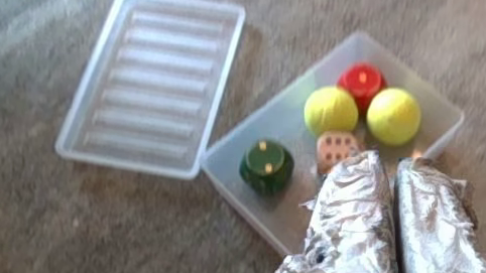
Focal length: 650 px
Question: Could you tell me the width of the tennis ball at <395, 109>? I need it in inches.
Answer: 2.5

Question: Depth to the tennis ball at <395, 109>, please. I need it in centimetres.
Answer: 76.9

